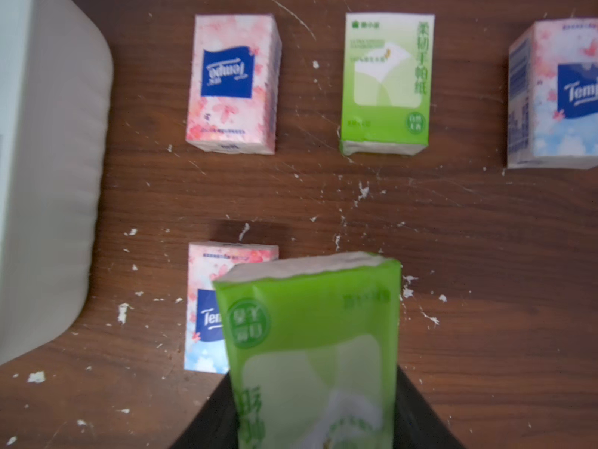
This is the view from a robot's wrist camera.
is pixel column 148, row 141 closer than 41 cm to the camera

Yep

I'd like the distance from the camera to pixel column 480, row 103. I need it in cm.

17.5

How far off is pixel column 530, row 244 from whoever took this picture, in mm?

168

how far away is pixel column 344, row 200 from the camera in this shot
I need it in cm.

18.2

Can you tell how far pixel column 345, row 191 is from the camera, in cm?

18.2

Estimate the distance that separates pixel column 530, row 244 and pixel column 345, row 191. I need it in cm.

12.8

